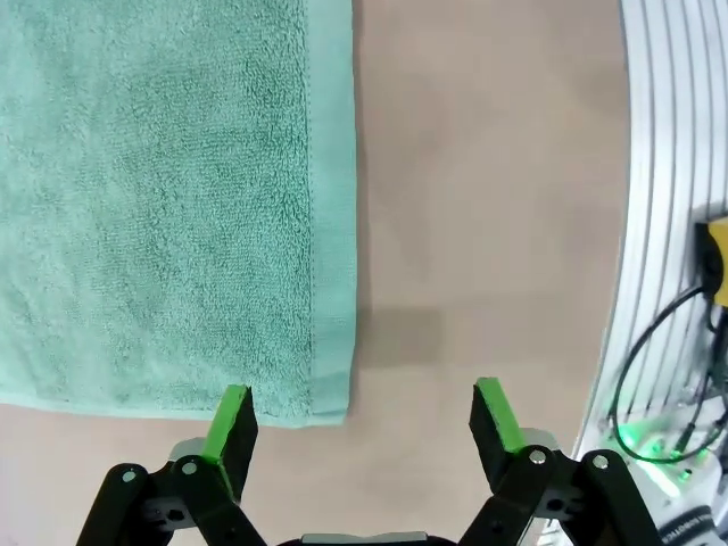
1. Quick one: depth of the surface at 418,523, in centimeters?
Close to 22.0 cm.
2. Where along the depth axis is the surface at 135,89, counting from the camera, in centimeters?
14.1 cm, roughly.
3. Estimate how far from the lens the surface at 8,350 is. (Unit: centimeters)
Approximately 17.6 cm.
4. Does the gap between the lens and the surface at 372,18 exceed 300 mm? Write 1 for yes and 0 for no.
0
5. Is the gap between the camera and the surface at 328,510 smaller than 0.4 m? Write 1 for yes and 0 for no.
1
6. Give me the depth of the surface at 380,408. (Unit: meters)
Depth: 0.191 m.
